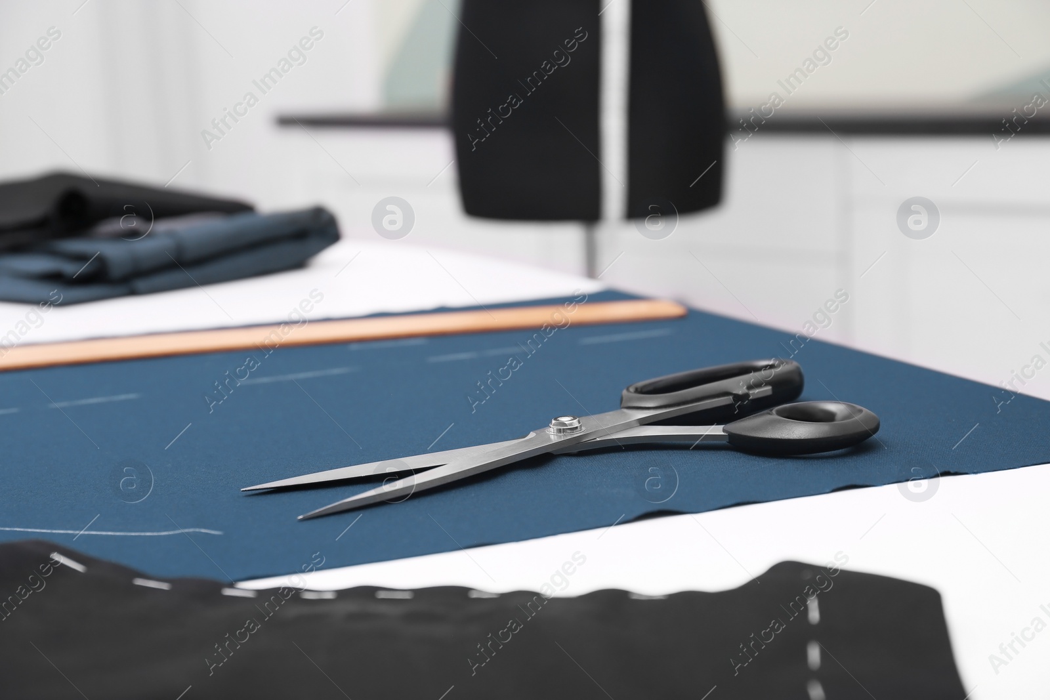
In the depth comparison of the surface at (498, 553) and the scissors, the closer one is the surface at (498, 553).
Seen from the camera, the surface at (764, 516) lies at a depth of 479 millimetres.
The actual distance between the scissors at pixel (635, 426) and the surface at (264, 499) is close to 135 millimetres.
The distance between the lens and the surface at (264, 499) is 497 millimetres.
The surface at (764, 516) and the surface at (498, 553) sit about 87 millimetres from each other.
The surface at (996, 569) sits 449 millimetres from the camera.
